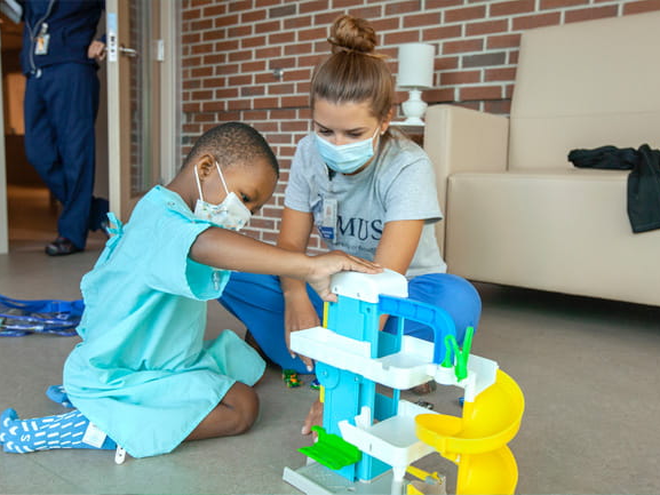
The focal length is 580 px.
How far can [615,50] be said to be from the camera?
208cm

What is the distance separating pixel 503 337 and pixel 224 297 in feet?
2.77

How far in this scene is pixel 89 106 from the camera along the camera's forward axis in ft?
9.61

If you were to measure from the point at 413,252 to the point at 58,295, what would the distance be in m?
1.48

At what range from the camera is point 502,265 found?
1.94 metres

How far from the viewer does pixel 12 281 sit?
2292 millimetres

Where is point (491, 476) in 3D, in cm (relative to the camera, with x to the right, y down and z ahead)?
(20, 28, 70)

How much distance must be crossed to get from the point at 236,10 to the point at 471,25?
56.8 inches

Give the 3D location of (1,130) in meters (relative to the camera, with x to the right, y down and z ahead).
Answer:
(-1.66, -0.59, 2.94)

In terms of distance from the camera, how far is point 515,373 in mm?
1411

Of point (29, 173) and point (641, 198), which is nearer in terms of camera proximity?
point (641, 198)

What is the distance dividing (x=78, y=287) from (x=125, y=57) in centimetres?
123

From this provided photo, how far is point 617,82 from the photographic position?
2.08 metres

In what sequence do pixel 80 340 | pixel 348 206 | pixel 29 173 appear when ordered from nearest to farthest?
pixel 348 206, pixel 80 340, pixel 29 173

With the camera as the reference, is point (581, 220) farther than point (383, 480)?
Yes

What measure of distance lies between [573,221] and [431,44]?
4.05ft

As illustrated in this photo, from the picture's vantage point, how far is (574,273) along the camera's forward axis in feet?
5.90

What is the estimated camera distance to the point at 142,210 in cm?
96

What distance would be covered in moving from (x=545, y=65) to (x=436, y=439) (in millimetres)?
1960

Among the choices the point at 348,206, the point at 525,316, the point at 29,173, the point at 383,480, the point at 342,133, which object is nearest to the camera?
the point at 383,480

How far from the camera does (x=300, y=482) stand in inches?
33.4

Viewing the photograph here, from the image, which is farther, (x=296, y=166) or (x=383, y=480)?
(x=296, y=166)

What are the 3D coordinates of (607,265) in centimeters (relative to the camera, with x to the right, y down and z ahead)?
(83, 5, 174)
